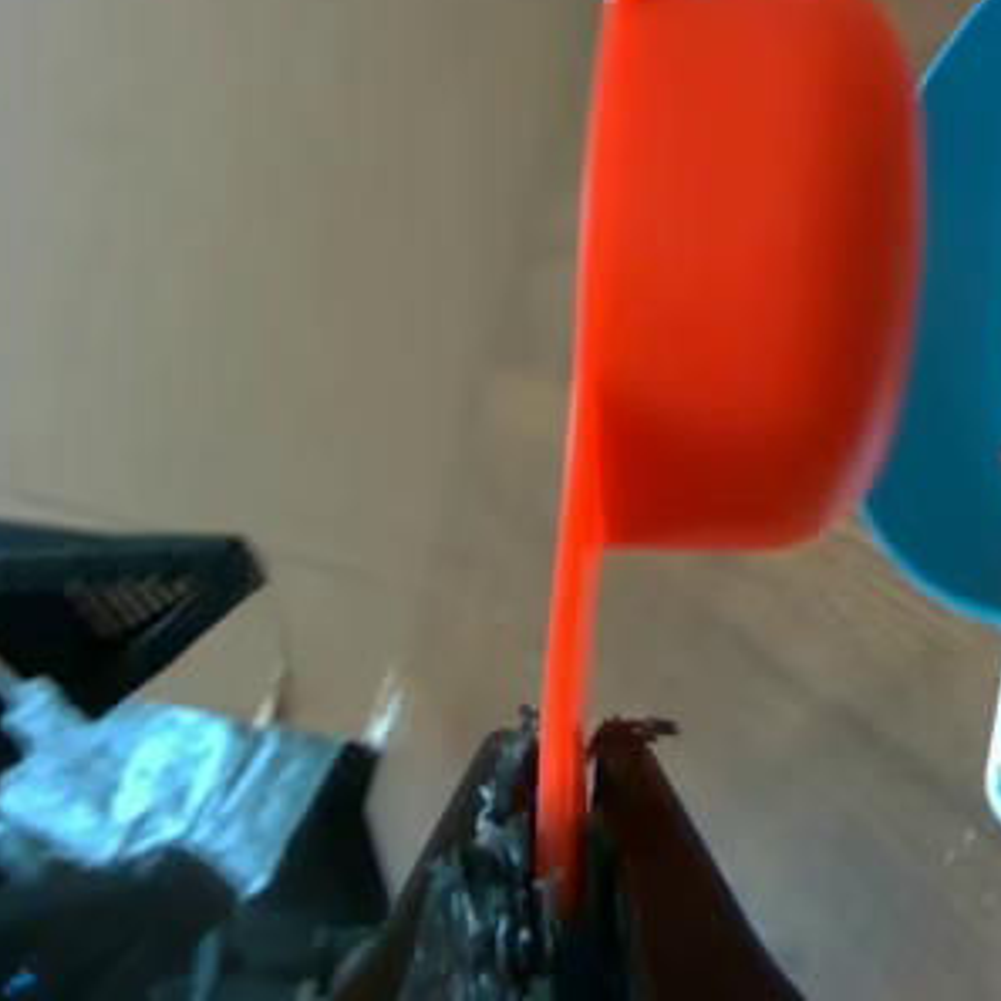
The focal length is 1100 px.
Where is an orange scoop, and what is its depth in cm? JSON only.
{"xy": [756, 193], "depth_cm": 9.2}
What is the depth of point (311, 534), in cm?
100.2
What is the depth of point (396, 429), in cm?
101.3
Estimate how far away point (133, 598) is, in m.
0.294
